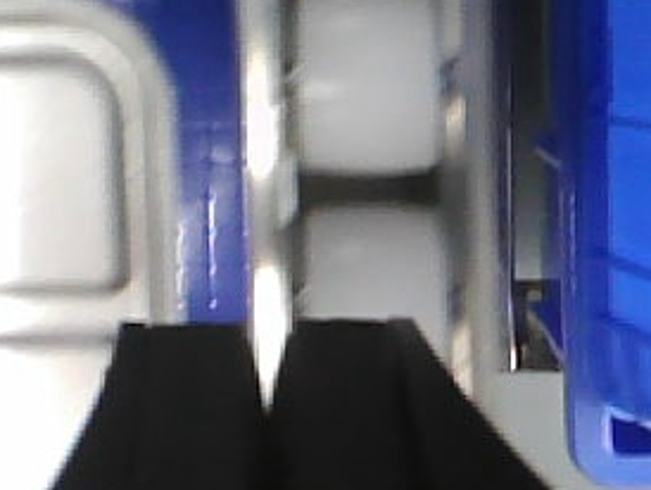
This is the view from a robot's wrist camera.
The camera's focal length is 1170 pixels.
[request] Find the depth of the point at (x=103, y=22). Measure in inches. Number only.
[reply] 7.3
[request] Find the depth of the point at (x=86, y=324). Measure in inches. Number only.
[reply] 8.0
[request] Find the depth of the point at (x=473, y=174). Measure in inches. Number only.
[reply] 7.7
